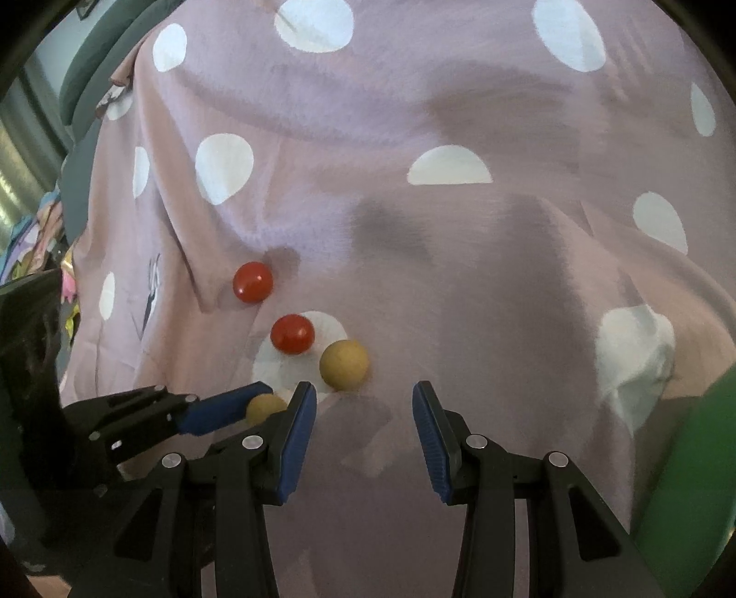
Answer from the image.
- By what amount is the surface at [168, 429] deeper than the surface at [170, 458]?
- Roughly 5.1 centimeters.
- The surface at [144, 329] is how far from the camera?
- Roughly 20.2 centimeters.
- i need the depth for the surface at [122, 315]
- Its depth is about 25.0 centimeters.
- Please identify which of the surface at [604, 293] and the surface at [223, 412] is nearest the camera.
- The closer one is the surface at [604, 293].
- From this vantage point, how far off is the surface at [589, 360]?
- Estimated at 8.7 centimeters.
- Any idea how far the surface at [170, 458] is from the surface at [604, 293]?
- I'd say 18.4 centimeters.
